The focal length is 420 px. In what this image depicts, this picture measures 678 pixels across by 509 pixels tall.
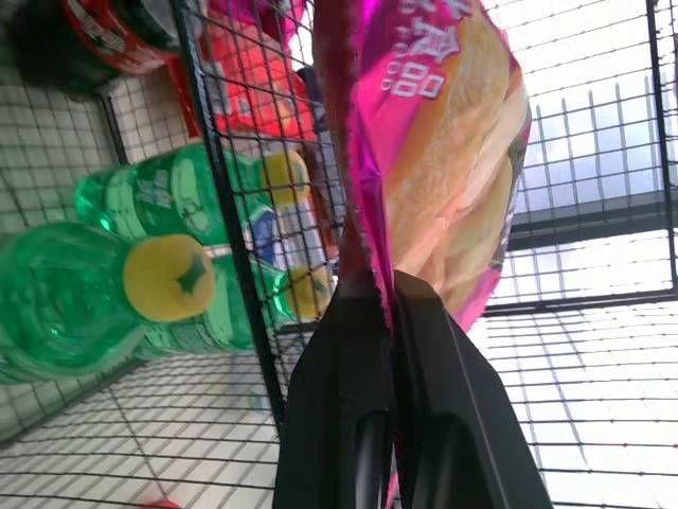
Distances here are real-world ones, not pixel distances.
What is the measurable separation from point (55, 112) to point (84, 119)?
0.79 inches

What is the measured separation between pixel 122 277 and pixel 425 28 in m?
0.126

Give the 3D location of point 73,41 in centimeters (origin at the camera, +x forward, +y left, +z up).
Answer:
(22.2, 14.2, 11.5)

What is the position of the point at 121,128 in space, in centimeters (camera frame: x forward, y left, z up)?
(31.8, 16.5, 9.7)

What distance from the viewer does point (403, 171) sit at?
0.347ft

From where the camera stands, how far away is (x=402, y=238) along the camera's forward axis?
112 mm

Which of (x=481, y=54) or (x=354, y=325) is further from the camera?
(x=481, y=54)

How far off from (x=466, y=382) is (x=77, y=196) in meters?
0.270

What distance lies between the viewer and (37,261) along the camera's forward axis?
0.493 ft

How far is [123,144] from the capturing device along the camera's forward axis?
1.041ft

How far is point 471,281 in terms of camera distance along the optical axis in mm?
154

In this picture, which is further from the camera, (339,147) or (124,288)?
(124,288)

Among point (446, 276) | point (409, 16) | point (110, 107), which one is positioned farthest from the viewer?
point (110, 107)

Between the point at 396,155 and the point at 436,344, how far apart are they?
53mm

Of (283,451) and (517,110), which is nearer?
(283,451)

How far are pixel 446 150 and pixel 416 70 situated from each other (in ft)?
0.079

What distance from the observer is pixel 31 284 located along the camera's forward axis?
0.479ft

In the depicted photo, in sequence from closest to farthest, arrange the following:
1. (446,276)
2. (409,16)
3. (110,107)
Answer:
(409,16) → (446,276) → (110,107)

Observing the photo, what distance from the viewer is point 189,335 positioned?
238mm

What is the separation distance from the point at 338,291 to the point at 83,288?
0.113 metres

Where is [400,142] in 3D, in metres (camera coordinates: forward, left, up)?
(0.104, -0.016, 0.028)

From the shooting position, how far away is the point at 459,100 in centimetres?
11.6

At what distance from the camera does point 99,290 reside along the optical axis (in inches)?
5.79
